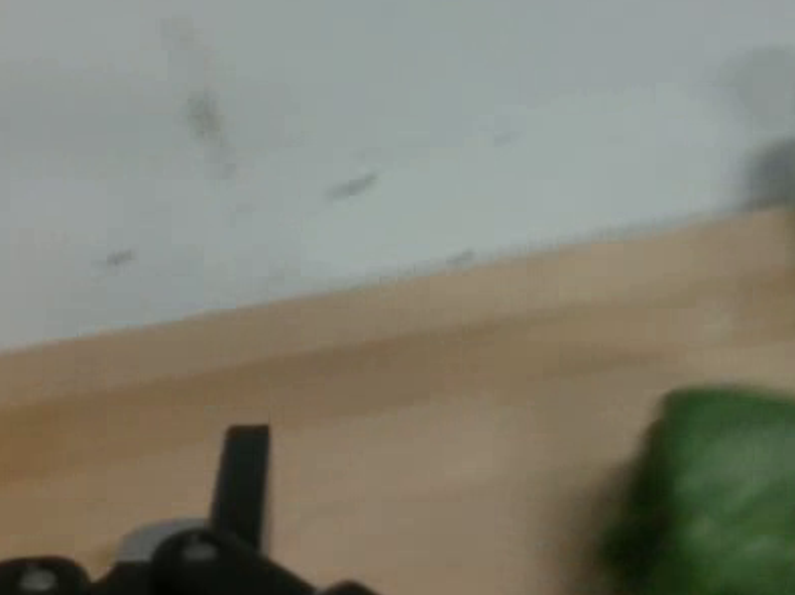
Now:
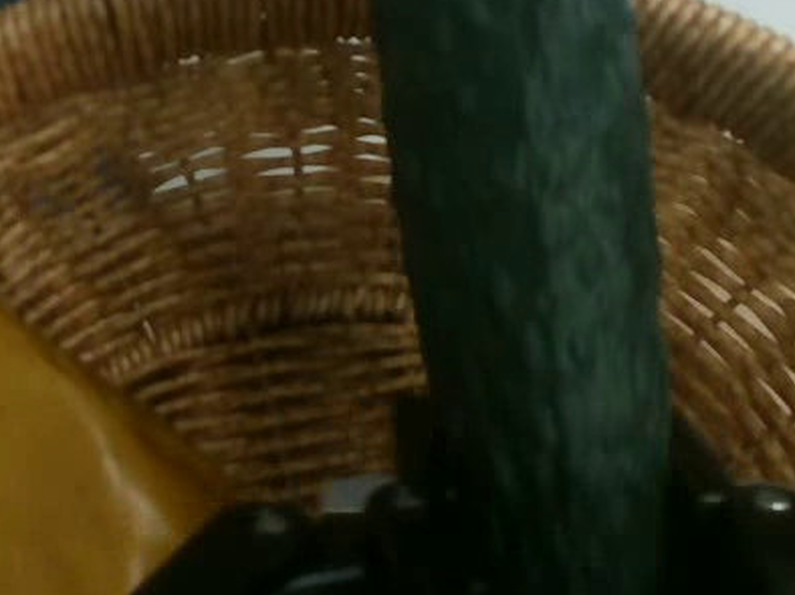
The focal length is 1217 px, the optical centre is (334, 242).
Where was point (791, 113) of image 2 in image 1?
out of view
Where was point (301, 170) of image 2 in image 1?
out of view
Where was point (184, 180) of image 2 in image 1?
out of view
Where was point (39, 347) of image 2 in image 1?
out of view
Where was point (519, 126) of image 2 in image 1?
out of view
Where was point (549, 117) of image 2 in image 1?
out of view
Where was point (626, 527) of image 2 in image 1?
out of view
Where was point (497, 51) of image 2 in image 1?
out of view
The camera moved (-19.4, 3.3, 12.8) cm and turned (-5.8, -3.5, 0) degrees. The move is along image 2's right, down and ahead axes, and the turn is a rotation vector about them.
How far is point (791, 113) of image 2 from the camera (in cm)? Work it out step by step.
Same point in image 1: out of view, so can't triangulate
Depth ≈ 19.5 cm
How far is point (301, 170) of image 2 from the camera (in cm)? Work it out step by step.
Same point in image 1: out of view, so can't triangulate
Depth ≈ 24.7 cm
